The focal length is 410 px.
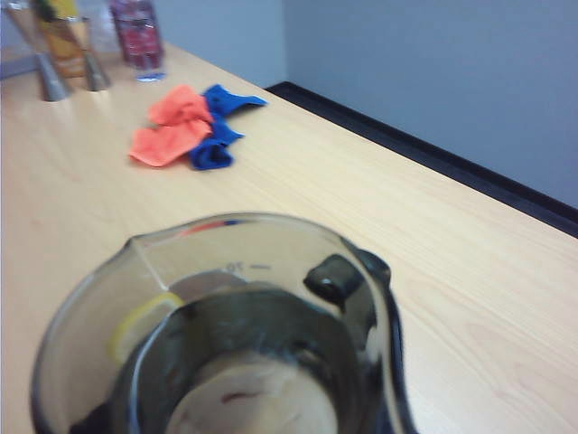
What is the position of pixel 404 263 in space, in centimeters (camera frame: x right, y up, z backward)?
(12.0, -5.2, -44.7)

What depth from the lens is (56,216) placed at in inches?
20.52

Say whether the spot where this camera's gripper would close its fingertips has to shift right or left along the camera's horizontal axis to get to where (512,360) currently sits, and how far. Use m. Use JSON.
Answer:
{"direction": "right", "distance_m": 0.199}

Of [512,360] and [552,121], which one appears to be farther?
[552,121]

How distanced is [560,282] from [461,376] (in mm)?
165

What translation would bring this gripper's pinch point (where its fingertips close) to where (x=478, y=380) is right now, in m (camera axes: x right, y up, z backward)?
(0.163, -0.100, -0.250)

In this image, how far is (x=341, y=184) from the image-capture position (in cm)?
55.8

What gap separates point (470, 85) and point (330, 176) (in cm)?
127.0

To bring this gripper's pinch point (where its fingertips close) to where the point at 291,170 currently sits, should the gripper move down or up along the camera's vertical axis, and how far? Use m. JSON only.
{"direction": "up", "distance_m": 0.102}

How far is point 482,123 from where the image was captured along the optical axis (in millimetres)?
1617

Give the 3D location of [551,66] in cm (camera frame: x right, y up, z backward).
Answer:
(82.6, 47.9, -132.2)

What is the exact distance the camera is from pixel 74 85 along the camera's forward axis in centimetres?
83.3

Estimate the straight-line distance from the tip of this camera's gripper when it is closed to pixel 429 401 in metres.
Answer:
0.289

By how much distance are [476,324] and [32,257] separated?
1.562 feet

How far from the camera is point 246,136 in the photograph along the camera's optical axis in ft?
2.187

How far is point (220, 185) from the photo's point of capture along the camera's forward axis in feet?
1.847

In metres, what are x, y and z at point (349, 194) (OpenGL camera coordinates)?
(0.072, 0.027, -0.540)

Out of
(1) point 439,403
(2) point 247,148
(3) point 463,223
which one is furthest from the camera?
(2) point 247,148

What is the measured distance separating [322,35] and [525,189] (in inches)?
48.84

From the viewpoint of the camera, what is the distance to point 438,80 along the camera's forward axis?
66.58 inches

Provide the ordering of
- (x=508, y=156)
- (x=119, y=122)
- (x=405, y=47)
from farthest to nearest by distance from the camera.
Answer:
1. (x=405, y=47)
2. (x=508, y=156)
3. (x=119, y=122)

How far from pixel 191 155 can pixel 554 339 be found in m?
0.482

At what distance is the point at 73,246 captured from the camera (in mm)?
478

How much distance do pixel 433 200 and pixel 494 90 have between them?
1.218 metres

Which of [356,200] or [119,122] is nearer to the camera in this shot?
[356,200]

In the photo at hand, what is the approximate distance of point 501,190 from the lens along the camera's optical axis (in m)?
1.697

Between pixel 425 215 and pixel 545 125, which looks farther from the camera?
pixel 545 125
